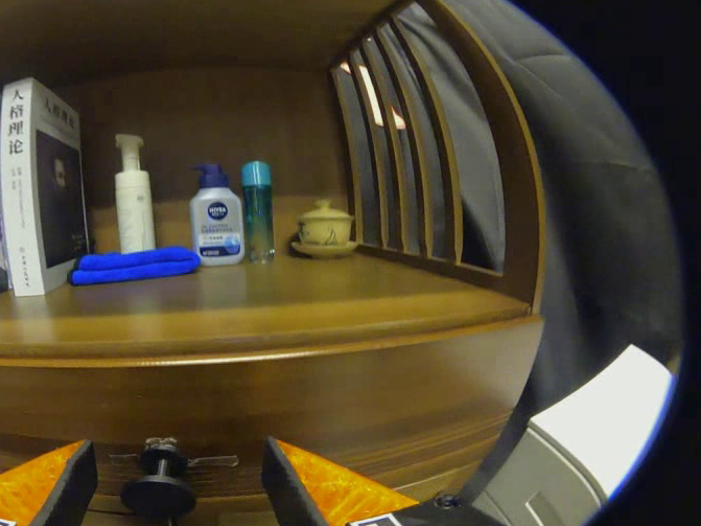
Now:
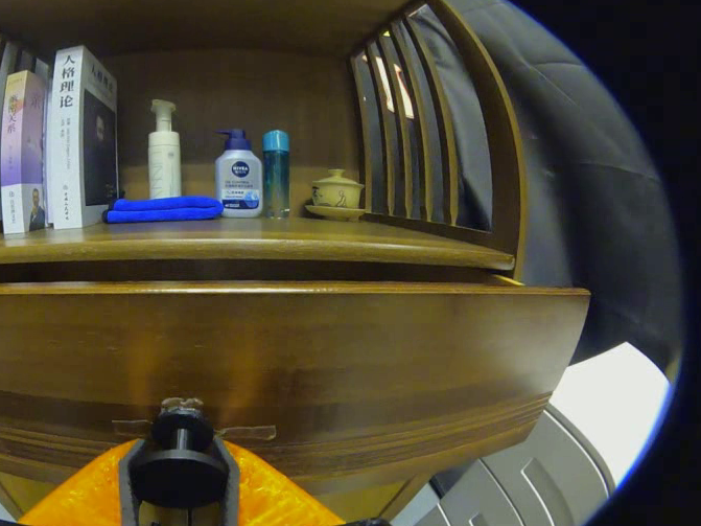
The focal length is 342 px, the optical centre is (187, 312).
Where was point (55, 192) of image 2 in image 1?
[13, 254]
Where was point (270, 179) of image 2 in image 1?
[251, 216]
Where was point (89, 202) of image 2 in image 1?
[51, 263]
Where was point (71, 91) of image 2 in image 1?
[21, 134]
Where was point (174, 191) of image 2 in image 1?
[147, 241]
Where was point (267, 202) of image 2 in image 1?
[250, 243]
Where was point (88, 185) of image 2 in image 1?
[48, 244]
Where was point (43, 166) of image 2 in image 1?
[0, 221]
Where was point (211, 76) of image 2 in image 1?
[180, 101]
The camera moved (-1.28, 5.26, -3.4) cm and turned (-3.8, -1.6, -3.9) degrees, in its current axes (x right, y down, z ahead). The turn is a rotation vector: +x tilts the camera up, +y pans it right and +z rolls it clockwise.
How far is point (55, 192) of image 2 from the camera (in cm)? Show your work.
In image 1: (13, 254)
Lens distortion: too large to triangulate
Depth ~ 32.7 cm
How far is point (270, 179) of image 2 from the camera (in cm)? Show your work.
In image 1: (251, 216)
Lens distortion: too large to triangulate
Depth ~ 41.1 cm
